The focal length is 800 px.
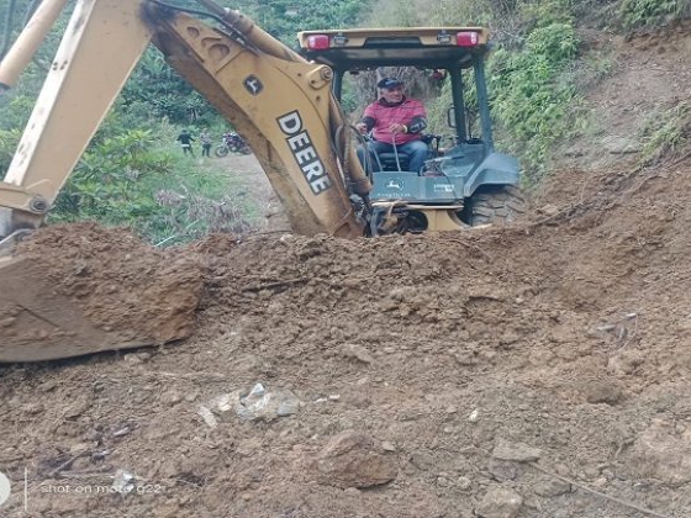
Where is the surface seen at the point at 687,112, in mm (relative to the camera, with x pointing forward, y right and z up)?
(6354, 2764, 1181)

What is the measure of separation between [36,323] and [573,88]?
652 centimetres

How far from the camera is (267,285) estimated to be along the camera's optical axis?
14.5 ft

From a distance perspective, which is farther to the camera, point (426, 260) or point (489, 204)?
point (489, 204)

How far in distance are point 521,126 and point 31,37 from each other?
5.97 meters

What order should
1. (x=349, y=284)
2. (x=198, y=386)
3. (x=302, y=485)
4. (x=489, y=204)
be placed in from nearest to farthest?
(x=302, y=485) → (x=198, y=386) → (x=349, y=284) → (x=489, y=204)

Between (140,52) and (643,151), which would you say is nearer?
(140,52)

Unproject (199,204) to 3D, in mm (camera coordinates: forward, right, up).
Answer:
(9038, -1625, 612)

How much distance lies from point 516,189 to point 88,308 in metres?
3.45

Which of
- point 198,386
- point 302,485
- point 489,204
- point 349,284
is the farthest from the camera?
point 489,204

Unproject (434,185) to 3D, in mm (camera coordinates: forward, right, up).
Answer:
(5978, 669, 549)

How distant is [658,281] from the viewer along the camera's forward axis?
4.76 meters

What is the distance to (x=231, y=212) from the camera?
9.00m

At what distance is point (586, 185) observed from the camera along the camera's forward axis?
6406mm

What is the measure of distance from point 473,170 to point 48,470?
399cm

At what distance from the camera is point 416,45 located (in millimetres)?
5993

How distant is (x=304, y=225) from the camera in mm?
5223

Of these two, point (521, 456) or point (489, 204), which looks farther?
point (489, 204)

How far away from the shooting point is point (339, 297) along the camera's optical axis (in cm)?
441

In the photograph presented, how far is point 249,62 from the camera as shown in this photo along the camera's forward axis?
15.8 feet

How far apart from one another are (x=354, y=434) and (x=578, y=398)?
105 cm

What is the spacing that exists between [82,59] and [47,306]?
1.25 m

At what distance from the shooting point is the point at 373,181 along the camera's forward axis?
237 inches
